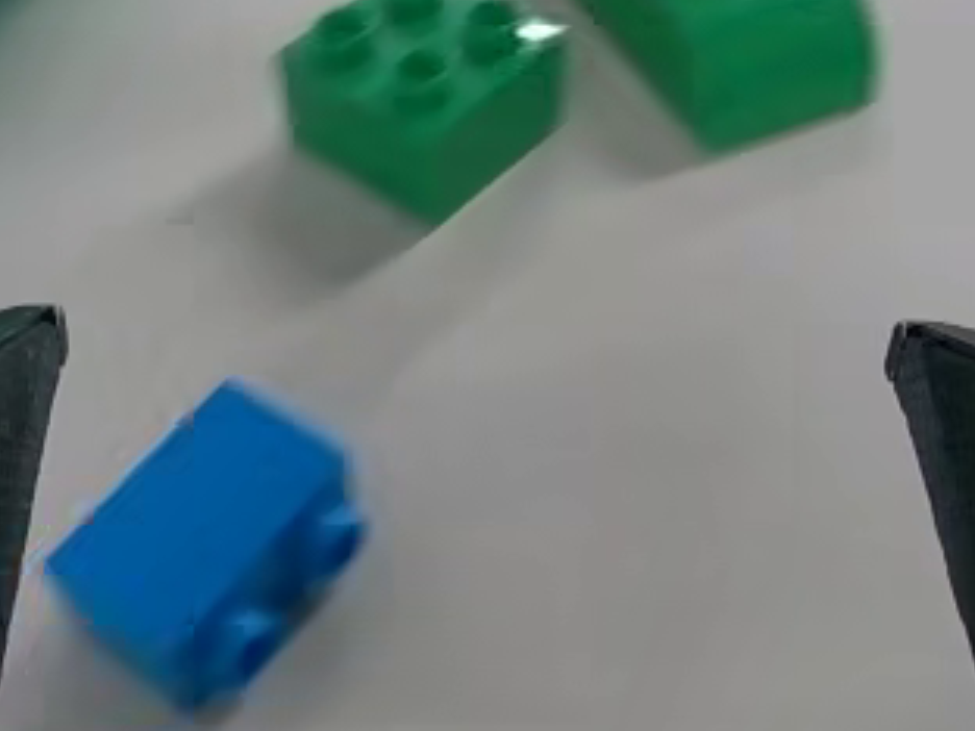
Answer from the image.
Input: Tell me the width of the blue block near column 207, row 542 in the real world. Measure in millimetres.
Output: Approximately 33 mm.
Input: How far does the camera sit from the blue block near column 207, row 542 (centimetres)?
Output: Approximately 13.5 cm.
